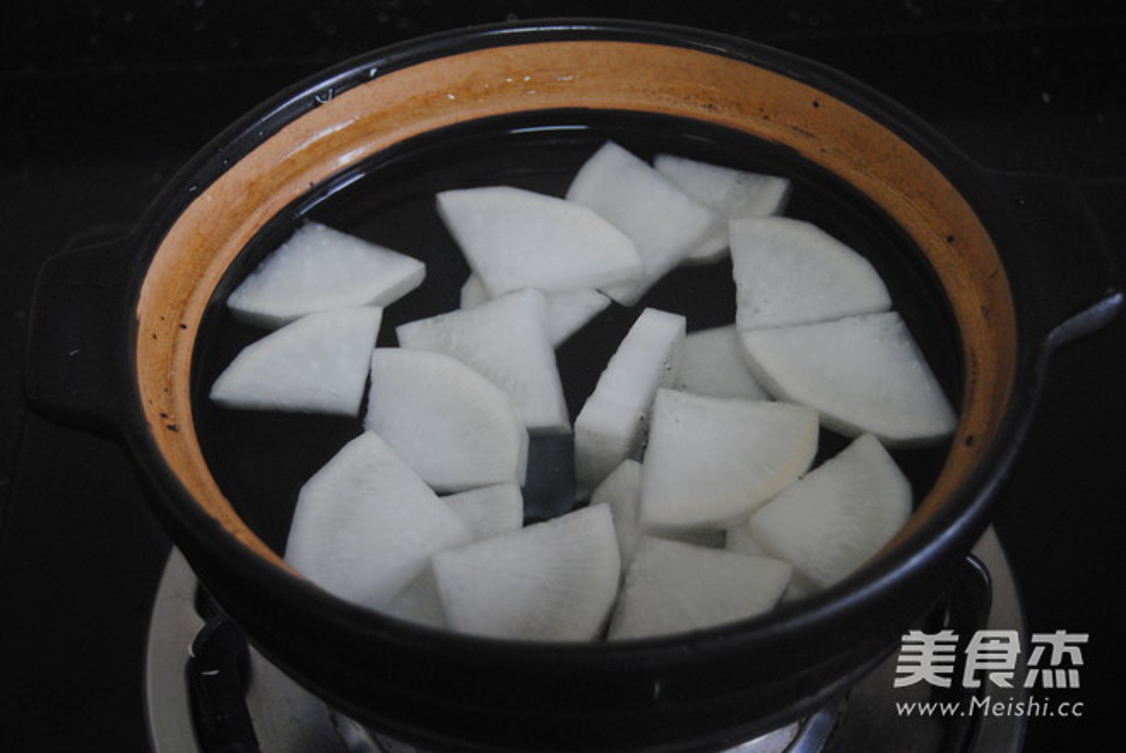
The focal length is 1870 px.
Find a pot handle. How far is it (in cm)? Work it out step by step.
Pixel: (81, 336)
Edge pixels: (71, 425), (93, 245)
Span in pixels = sqrt((93 - 71)**2 + (425 - 245)**2) = 181 px
Actual span ~ 4.8 cm
Depth = focal length * actual span / span in pixels = 1870 * 4.8 / 181 = 49.6 cm
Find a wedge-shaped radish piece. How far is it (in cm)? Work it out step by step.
Pixel: (854, 377)
Edge pixels: (743, 336), (954, 413)
Span in pixels = sqrt((954 - 743)**2 + (413 - 336)**2) = 225 px
Actual span ~ 6.4 cm
Depth = focal length * actual span / span in pixels = 1870 * 6.4 / 225 = 53.2 cm
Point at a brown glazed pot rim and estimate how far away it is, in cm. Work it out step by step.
Pixel: (539, 84)
Edge pixels: (149, 249), (998, 255)
Span in pixels = sqrt((998 - 149)**2 + (255 - 249)**2) = 849 px
Actual span ~ 24.9 cm
Depth = focal length * actual span / span in pixels = 1870 * 24.9 / 849 = 54.8 cm
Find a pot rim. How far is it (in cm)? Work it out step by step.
Pixel: (656, 649)
Edge pixels: (136, 286), (1025, 423)
Span in pixels = sqrt((1025 - 136)**2 + (423 - 286)**2) = 899 px
Actual span ~ 22.1 cm
Depth = focal length * actual span / span in pixels = 1870 * 22.1 / 899 = 46.0 cm
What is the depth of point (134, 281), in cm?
50.5
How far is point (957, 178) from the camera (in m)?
0.521
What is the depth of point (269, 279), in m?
0.561
